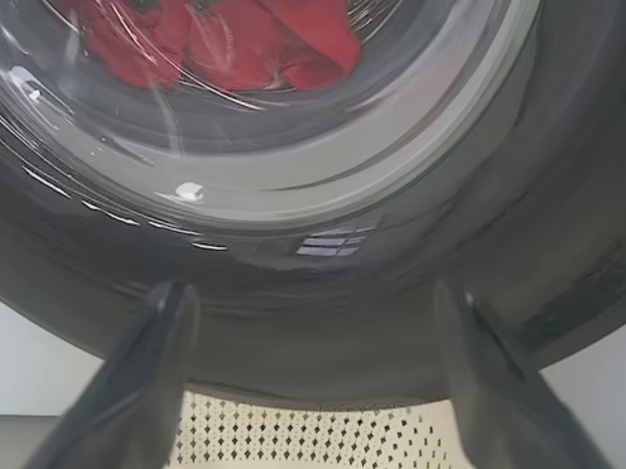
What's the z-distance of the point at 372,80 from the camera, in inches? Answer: Its depth is about 15.7 in.
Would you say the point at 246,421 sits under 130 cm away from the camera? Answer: Yes
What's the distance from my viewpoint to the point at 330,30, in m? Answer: It's roughly 0.414 m from the lens.
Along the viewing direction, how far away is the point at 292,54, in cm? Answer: That's 42.3 cm.
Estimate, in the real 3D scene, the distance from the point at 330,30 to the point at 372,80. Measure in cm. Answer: Approximately 4.9 cm.
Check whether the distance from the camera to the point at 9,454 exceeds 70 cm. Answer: No
